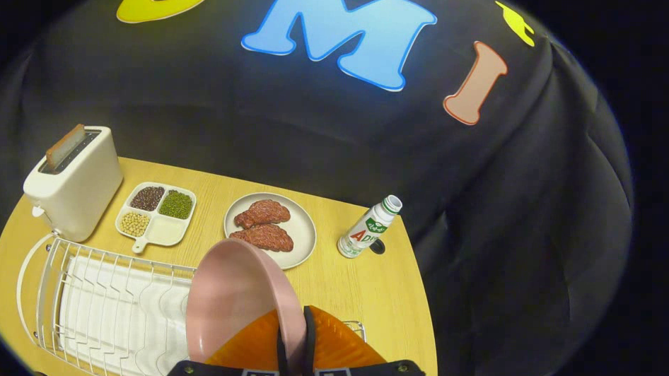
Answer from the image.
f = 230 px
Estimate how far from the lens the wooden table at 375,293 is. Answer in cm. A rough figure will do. 47 cm
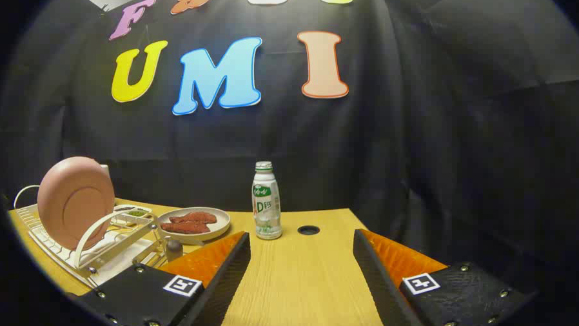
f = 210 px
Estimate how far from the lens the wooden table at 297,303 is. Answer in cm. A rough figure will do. 22 cm
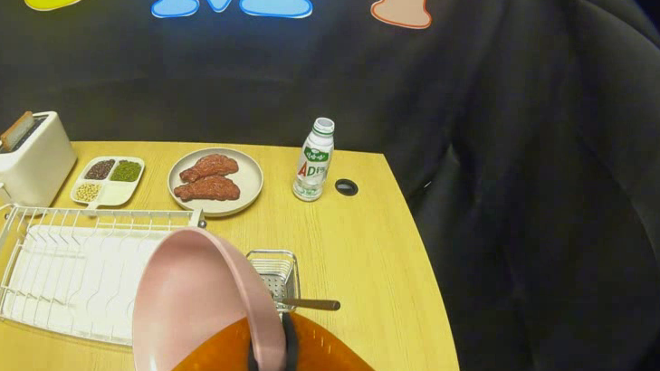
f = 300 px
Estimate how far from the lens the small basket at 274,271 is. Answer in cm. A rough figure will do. 44 cm
